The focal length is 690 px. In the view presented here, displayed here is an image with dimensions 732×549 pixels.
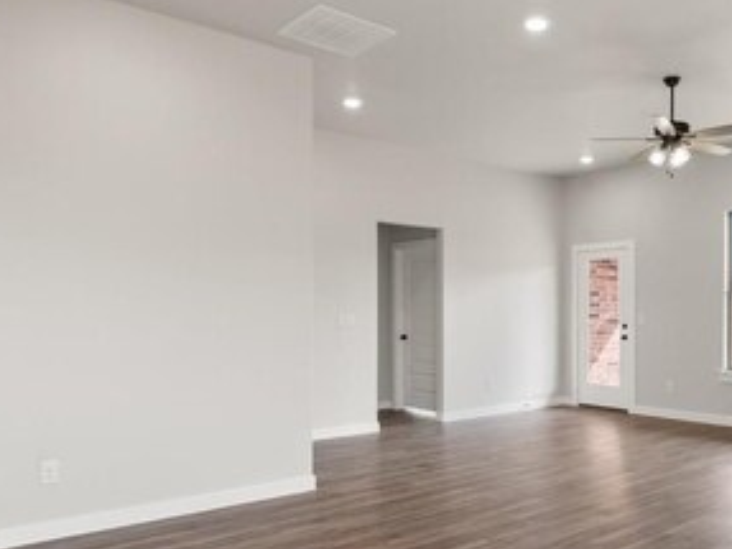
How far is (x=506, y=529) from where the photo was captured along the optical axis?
3.84 m

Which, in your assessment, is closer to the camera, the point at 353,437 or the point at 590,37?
the point at 590,37

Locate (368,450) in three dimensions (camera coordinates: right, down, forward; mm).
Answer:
(65, 1649, 6396)

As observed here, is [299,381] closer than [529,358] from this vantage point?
Yes

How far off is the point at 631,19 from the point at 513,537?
3179 millimetres

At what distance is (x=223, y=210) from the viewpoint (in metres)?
4.82

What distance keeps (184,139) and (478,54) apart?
204 cm

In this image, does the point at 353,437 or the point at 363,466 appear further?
the point at 353,437

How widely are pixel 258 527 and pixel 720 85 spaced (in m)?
4.65

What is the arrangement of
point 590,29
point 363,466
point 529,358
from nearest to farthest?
point 590,29
point 363,466
point 529,358

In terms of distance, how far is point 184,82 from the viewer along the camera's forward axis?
473cm

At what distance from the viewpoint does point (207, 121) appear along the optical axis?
15.7ft

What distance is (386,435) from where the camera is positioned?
7184 mm

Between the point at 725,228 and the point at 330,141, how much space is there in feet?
14.3

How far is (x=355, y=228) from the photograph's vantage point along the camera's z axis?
7519mm

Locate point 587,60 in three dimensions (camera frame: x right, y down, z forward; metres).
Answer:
(1.61, -1.53, 4.79)

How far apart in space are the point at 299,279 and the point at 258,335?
0.49 metres

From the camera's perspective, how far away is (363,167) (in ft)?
24.9

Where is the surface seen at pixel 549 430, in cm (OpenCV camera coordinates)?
(199, 168, 705)

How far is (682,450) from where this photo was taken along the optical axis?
572 centimetres

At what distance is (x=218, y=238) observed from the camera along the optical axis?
4795mm

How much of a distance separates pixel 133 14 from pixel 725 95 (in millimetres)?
4391

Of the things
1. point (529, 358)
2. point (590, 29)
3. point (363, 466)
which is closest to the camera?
point (590, 29)
